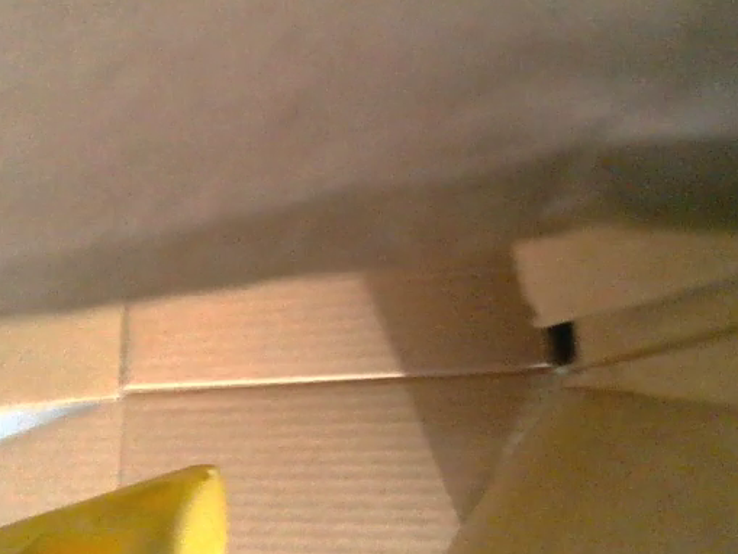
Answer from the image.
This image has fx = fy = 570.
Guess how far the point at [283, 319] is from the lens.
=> Around 19.0 cm.
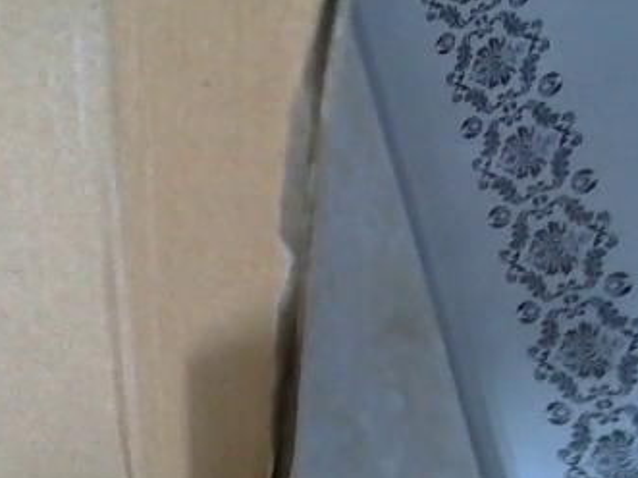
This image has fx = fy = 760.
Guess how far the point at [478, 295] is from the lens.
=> Around 47.6 cm.
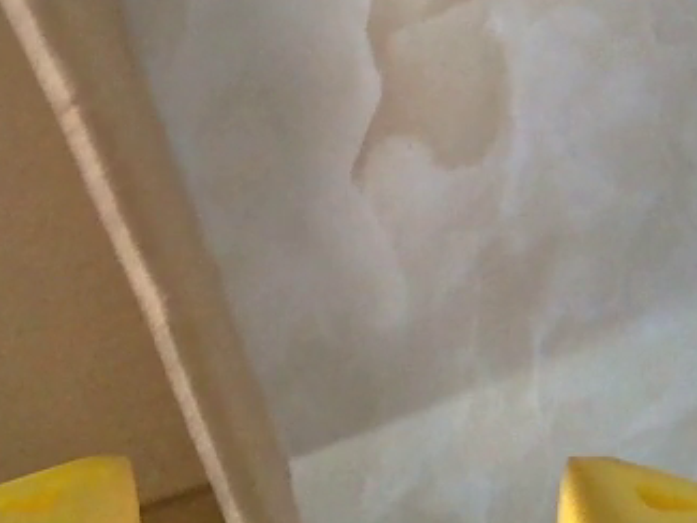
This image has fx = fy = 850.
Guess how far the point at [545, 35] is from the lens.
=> Around 14.5 cm.
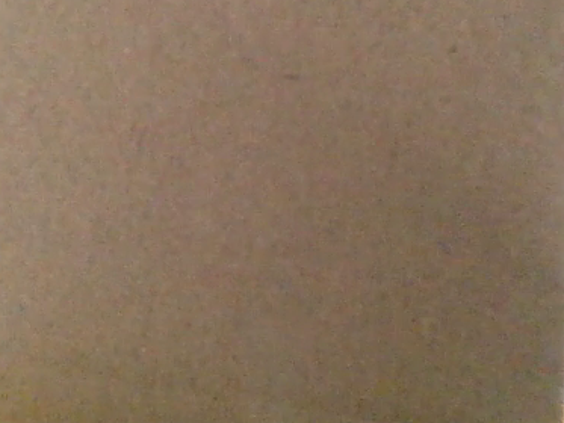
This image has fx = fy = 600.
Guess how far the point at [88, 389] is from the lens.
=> Around 5.8 cm.
